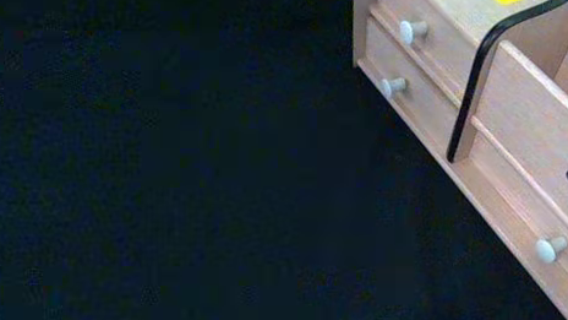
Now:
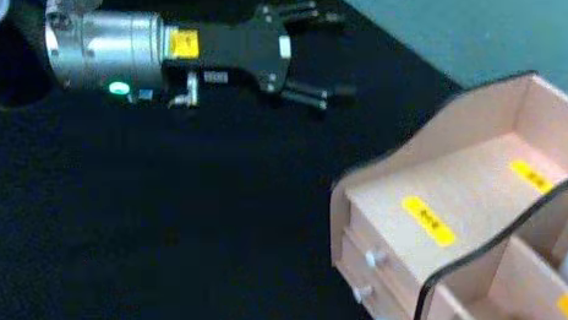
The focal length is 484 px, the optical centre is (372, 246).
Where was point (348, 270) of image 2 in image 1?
[373, 66]
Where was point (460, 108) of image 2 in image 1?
out of view
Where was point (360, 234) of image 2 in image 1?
[391, 11]
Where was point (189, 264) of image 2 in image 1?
[179, 61]
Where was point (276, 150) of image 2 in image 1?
out of view
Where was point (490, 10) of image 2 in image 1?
out of view
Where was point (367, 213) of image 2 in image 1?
out of view
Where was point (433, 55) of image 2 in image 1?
out of view
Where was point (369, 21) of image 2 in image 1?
out of view
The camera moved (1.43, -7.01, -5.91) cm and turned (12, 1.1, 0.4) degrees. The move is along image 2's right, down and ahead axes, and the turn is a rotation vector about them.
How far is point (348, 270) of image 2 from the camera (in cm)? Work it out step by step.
Match in image 1: (373, 66)
Lens distortion: small
Corrected for the turn = (373, 66) rotated by (-12, -1.1, -0.4) degrees = (363, 175)
Parallax in y = 175 - 270 = -95 px
Pixels from centre = 175 - 246 = -71 px
Depth = (focal length × move down - pixels from centre × move ahead) / parallax = (484 × (-7.01) - (-71) × (-5.91)) / (-95) = (-3392.84 - 419.61) / (-95) = -3812.45 / (-95) = 40.1 cm
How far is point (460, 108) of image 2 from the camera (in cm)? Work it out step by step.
Match in image 1: out of view, so can't triangulate
Depth ≈ 36.8 cm
